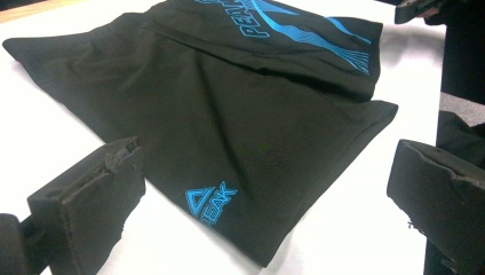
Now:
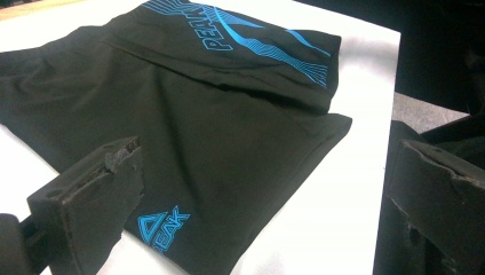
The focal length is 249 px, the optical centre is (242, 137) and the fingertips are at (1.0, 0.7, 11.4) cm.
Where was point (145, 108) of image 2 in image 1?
[188, 89]
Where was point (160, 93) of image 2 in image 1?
[202, 76]
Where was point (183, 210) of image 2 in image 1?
[230, 186]
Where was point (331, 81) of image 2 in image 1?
[373, 68]
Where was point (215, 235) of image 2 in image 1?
[262, 211]
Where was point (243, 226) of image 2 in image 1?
[289, 204]
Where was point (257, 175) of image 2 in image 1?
[301, 158]
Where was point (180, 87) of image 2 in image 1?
[220, 71]
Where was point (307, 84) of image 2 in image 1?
[348, 70]
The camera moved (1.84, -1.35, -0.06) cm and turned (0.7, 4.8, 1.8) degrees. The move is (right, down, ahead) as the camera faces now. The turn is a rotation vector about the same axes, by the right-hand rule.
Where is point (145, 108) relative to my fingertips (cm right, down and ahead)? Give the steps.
In image 1: (188, 89)
Lens distortion: small
Without the rotation = (188, 89) rotated by (-0.7, -4.8, -1.8) degrees = (164, 93)
Shift in x = 164 − 145 = 19 px
Pixels from centre = 164 − 242 = -78 px
Depth = (focal length × move right − pixels from centre × move ahead) ÷ shift = (249 × 1.84 − (-78) × (-0.06)) ÷ 19 = (458.16 − 4.68) ÷ 19 = 453.48 ÷ 19 = 23.9 cm
Right of the camera = (x − centre x) × depth ÷ focal length = (145 − 242) × 23.9 ÷ 249 = -9.3 cm
Down from the camera = (y − centre y) × depth ÷ focal length = (108 − 137) × 23.9 ÷ 249 = -2.8 cm
Offset = (right, down, depth) − fingertips = (-9.3, -2.8, 23.9) − (1.0, 0.7, 11.4) = (-10.3, -3.5, 12.5) cm
Between the fingers? no
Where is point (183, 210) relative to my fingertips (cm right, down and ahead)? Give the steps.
In image 1: (230, 186)
Lens distortion: small
Without the rotation = (230, 186) rotated by (-0.7, -4.8, -1.8) degrees = (211, 190)
Shift in x = 211 − 183 = 28 px
Pixels from centre = 211 − 242 = -31 px
Depth = (focal length × move right − pixels from centre × move ahead) ÷ shift = (249 × 1.84 − (-31) × (-0.06)) ÷ 28 = (458.16 − 1.86) ÷ 28 = 456.3 ÷ 28 = 16.3 cm
Right of the camera = (x − centre x) × depth ÷ focal length = (183 − 242) × 16.3 ÷ 249 = -3.9 cm
Down from the camera = (y − centre y) × depth ÷ focal length = (210 − 137) × 16.3 ÷ 249 = 4.8 cm
Offset = (right, down, depth) − fingertips = (-3.9, 4.8, 16.3) − (1.0, 0.7, 11.4) = (-4.9, 4.1, 4.9) cm
Between the fingers? no
